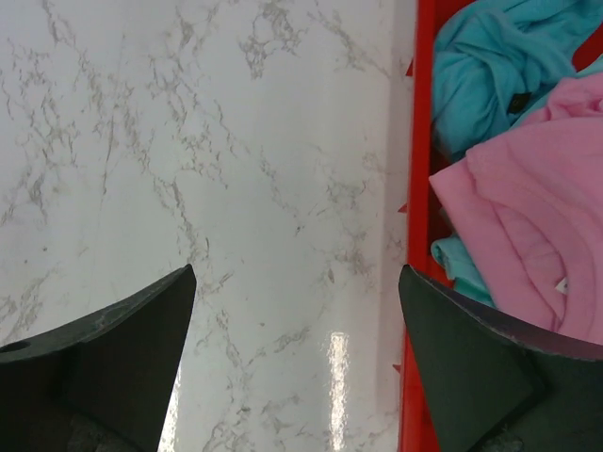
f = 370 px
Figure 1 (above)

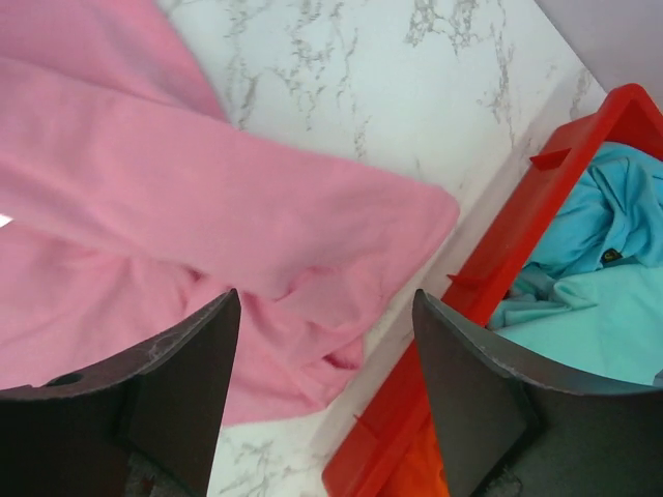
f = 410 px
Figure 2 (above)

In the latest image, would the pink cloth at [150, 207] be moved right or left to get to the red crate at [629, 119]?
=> Right.
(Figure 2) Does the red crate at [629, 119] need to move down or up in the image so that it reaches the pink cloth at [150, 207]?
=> Down.
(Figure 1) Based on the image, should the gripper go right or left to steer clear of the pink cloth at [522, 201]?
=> Left.
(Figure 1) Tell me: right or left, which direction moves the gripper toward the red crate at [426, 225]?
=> Right.
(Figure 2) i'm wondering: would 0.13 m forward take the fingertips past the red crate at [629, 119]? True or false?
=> False.
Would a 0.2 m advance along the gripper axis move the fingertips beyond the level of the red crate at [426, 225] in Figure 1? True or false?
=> True.
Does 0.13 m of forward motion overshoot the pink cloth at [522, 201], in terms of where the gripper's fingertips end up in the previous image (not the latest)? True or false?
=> True.
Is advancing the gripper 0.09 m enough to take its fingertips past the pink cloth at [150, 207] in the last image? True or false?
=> False.
